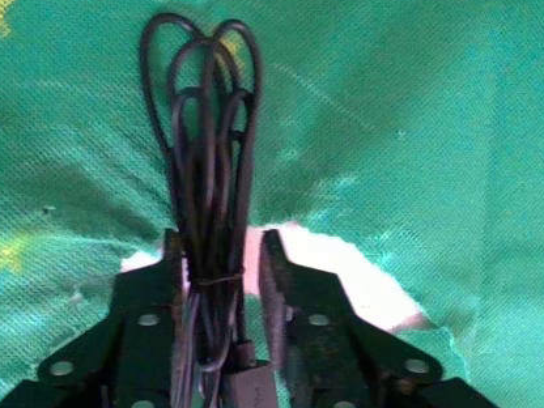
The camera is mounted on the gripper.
Please tell me the depth of the point at 202,219 as seen from the camera.
A: 0.301 meters
B: 0.146 meters
C: 0.210 meters
Answer: B: 0.146 meters
Range to the point at 119,233?
A: 0.170 meters
B: 0.079 meters
Answer: A: 0.170 meters
what is distance of the point at 373,71 to the camera
A: 0.123 meters
B: 0.078 meters
C: 0.193 meters
Answer: C: 0.193 meters
Estimate how far from the lens the point at 450,56 is.
A: 0.108 meters
B: 0.202 meters
Answer: B: 0.202 meters
